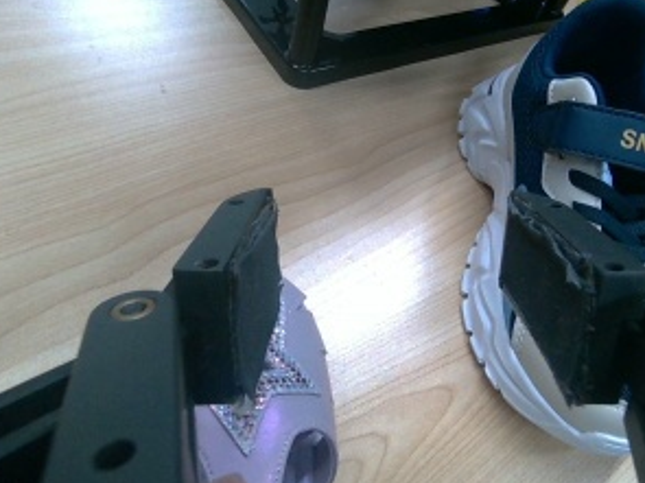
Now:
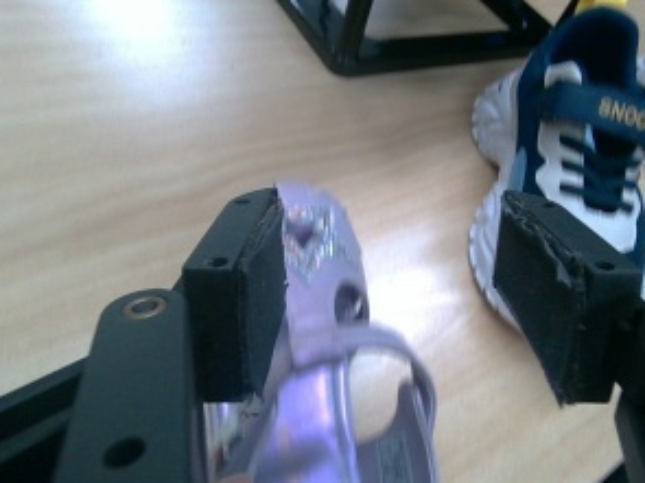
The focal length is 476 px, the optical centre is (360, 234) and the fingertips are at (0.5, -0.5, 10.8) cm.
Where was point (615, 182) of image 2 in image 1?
[639, 226]
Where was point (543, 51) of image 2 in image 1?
[543, 52]
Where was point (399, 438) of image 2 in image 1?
out of view
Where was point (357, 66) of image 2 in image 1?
[317, 73]
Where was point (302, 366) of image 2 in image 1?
out of view
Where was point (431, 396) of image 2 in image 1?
out of view
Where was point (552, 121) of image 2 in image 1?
[559, 155]
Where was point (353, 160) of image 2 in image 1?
[316, 201]
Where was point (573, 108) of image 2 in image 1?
[587, 140]
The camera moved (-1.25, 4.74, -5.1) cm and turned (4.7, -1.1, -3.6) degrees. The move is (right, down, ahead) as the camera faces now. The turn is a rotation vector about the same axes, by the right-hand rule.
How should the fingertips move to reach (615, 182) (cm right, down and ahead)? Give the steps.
In image 1: (639, 226)
Lens distortion: small
Without the rotation = (639, 226) rotated by (-4.7, 1.1, 3.6) degrees = (651, 283)
Shift in y = 283 − 182 = 101 px
Pixels from centre = 283 − 234 = 49 px
Depth = (focal length × move down − pixels from centre × move ahead) ÷ shift = (476 × 4.74 − 49 × (-5.1)) ÷ 101 = (2256.24 − (-249.9)) ÷ 101 = 2506.14 ÷ 101 = 24.8 cm
Right of the camera = (x − centre x) × depth ÷ focal length = (615 − 360) × 24.8 ÷ 476 = 13.3 cm
Down from the camera = (y − centre y) × depth ÷ focal length = (182 − 234) × 24.8 ÷ 476 = -2.7 cm
Offset = (right, down, depth) − fingertips = (13.3, -2.7, 24.8) − (0.5, -0.5, 10.8) = (12.8, -2.2, 14.0) cm
Between the fingers? no
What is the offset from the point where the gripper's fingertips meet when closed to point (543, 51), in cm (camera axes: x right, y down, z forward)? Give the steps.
In image 1: (543, 52)
Lens distortion: small
Without the rotation = (543, 52) rotated by (-4.7, 1.1, 3.6) degrees = (558, 106)
Shift in y = 106 − 51 = 55 px
Pixels from centre = 106 − 234 = -128 px
Depth = (focal length × move down − pixels from centre × move ahead) ÷ shift = (476 × 4.74 − (-128) × (-5.1)) ÷ 55 = (2256.24 − 652.8) ÷ 55 = 1603.44 ÷ 55 = 29.2 cm
Right of the camera = (x − centre x) × depth ÷ focal length = (543 − 360) × 29.2 ÷ 476 = 11.2 cm
Down from the camera = (y − centre y) × depth ÷ focal length = (51 − 234) × 29.2 ÷ 476 = -11.2 cm
Offset = (right, down, depth) − fingertips = (11.2, -11.2, 29.2) − (0.5, -0.5, 10.8) = (10.7, -10.7, 18.4) cm
Between the fingers? no
